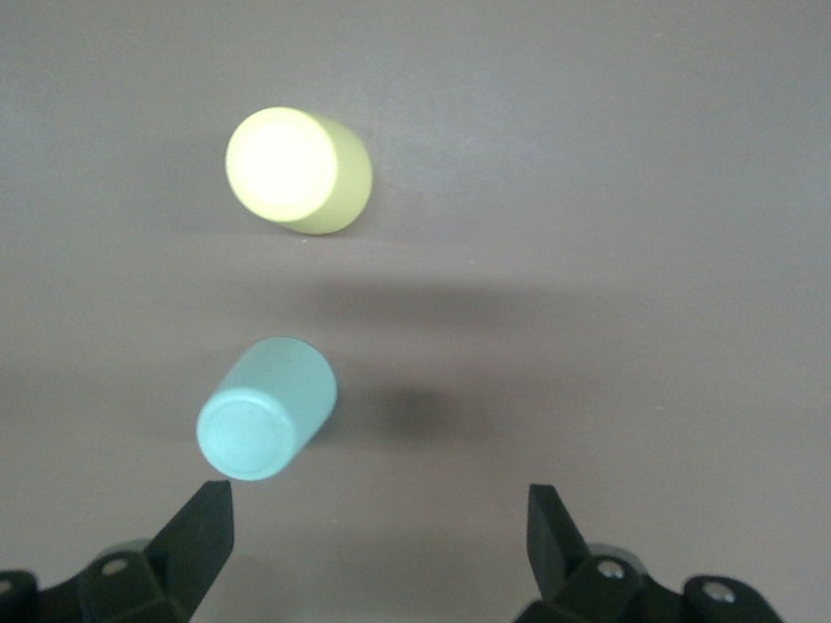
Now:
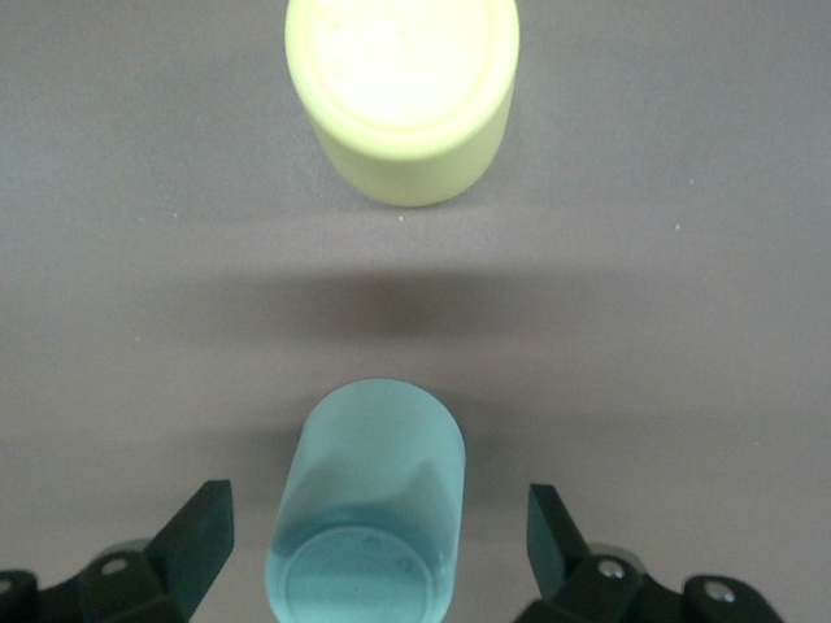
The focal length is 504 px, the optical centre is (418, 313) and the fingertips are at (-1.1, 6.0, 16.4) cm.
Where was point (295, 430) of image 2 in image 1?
[230, 363]
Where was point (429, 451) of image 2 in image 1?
[305, 380]
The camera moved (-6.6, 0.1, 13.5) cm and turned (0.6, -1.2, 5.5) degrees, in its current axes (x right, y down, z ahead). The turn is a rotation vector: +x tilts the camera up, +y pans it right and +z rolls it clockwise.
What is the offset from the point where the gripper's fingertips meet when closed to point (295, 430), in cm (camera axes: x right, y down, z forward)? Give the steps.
In image 1: (230, 363)
Lens distortion: small
Corrected for the turn = (230, 363) rotated by (-0.6, 1.2, -5.5) degrees = (248, 385)
Disparity in x = 248 − 295 = -47 px
Pixels from centre = 248 − 418 = -170 px
Depth = (focal length × move right − pixels from centre × move ahead) ÷ disparity = (504 × (-6.6) − (-170) × 13.5) ÷ (-47) = (-3326.4 − (-2295)) ÷ (-47) = -1031.4 ÷ (-47) = 21.9 cm
Right of the camera = (x − centre x) × depth ÷ focal length = (295 − 418) × 21.9 ÷ 504 = -5.3 cm
Down from the camera = (y − centre y) × depth ÷ focal length = (430 − 313) × 21.9 ÷ 504 = 5.1 cm
From the fingertips = (right, down, depth) − fingertips = (-5.3, 5.1, 21.9) − (-1.1, 6.0, 16.4) = (-4.2, -0.9, 5.5) cm
If I closed now, would that point be between the fingertips? no
